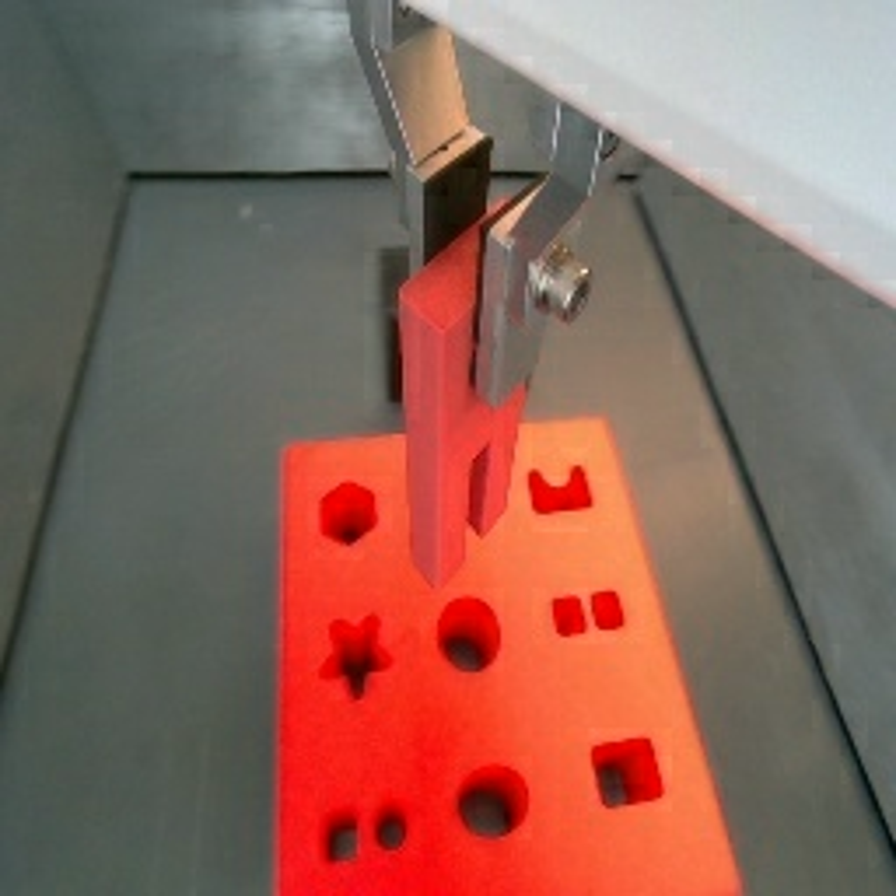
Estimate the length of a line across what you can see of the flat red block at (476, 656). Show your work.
True span ≈ 23.0 cm
Endpoints: (281, 656), (677, 656)
Apparent span = 677 - 281 = 396 px
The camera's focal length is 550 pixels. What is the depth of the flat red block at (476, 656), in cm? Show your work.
Distance = focal length * true span / apparent span = 550 * 23.0 / 396 = 31.9 cm
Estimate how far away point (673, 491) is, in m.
0.436
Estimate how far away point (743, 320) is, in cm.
48.2
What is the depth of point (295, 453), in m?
0.365
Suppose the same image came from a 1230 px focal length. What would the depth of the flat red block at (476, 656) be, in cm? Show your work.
Distance = focal length * true span / apparent span = 1230 * 23.0 / 396 = 71.4 cm
